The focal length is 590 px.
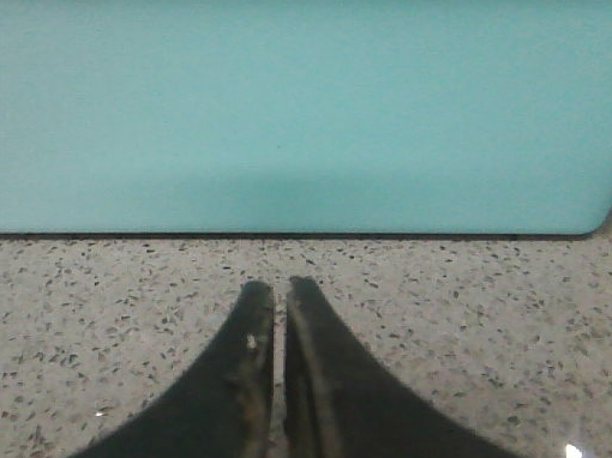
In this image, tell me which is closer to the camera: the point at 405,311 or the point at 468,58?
the point at 468,58

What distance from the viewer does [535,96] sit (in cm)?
16.4

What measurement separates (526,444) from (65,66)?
15.2 cm

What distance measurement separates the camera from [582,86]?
0.16 metres

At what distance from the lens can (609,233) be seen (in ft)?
0.73

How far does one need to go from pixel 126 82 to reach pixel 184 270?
6.6cm

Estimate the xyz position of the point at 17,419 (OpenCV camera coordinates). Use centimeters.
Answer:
(-7.3, 4.8, 15.1)

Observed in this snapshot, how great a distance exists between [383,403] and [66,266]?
0.15 metres

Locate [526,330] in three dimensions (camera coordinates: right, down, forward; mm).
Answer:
(66, 30, 186)

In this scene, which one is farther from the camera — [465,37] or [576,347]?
[576,347]

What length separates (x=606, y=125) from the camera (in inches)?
6.78

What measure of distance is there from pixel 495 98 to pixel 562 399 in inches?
3.28

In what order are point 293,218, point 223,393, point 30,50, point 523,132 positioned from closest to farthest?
point 223,393 < point 30,50 < point 523,132 < point 293,218

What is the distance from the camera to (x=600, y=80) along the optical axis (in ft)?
0.53

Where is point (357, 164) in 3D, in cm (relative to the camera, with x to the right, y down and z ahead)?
(1.5, -1.9, 17.7)

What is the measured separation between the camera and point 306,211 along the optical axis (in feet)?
0.63

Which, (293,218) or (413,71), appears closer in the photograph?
(413,71)

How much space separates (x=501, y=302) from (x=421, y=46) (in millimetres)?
88

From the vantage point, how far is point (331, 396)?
0.243 feet

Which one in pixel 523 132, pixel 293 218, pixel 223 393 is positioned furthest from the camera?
pixel 293 218

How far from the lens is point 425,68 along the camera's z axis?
15.5 cm

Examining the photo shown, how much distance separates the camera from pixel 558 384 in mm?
172

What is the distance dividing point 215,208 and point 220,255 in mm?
20
